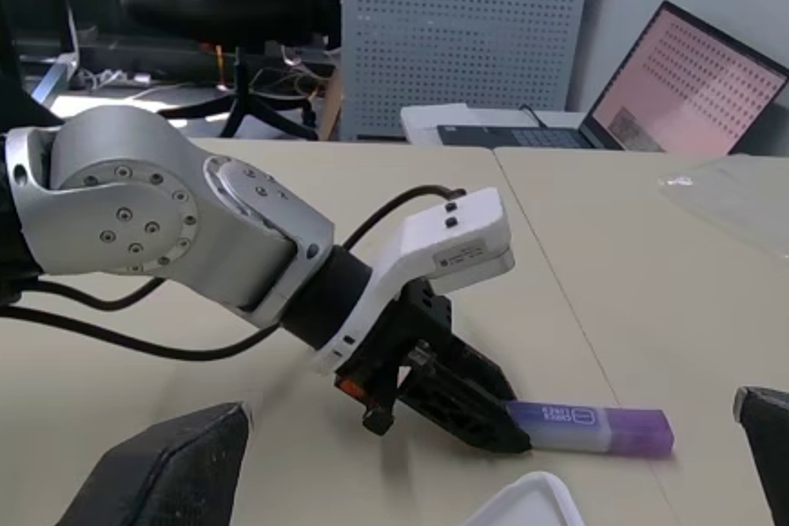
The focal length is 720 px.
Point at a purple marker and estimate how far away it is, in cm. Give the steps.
Location: (564, 427)
Opposite edges: (520, 425), (673, 435)
Apparent size = sqrt((673 - 520)^2 + (435 - 425)^2) = 153 px
Physical size: about 8.5 cm
Depth = focal length * physical size / apparent size = 720 * 8.5 / 153 = 40.0 cm
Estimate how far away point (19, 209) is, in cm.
26.5
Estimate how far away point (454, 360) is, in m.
0.36
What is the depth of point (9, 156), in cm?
26.6
